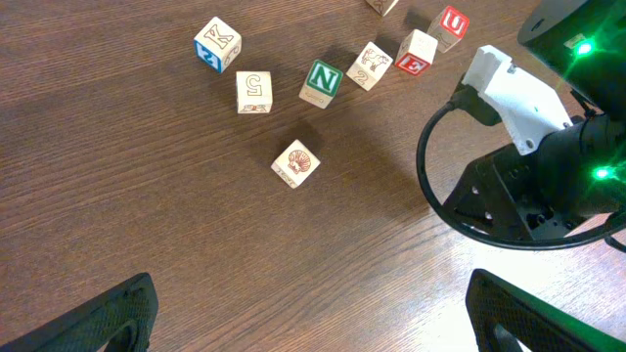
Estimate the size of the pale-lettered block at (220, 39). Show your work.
Physical size ≈ 3.9 cm
Opposite edges: (204, 59), (231, 28)
Size in pixels = √((231 - 204)² + (59 - 28)²) = 41 px
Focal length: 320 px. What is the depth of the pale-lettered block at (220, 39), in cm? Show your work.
Distance from the camera = focal length × physical size / size in pixels = 320 × 3.9 / 41 = 30.4 cm
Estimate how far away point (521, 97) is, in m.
0.221
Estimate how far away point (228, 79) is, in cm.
30.9
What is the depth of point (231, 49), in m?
0.286
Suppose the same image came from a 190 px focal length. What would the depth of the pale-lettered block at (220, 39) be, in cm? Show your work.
Distance from the camera = focal length × physical size / size in pixels = 190 × 3.9 / 41 = 18.1 cm
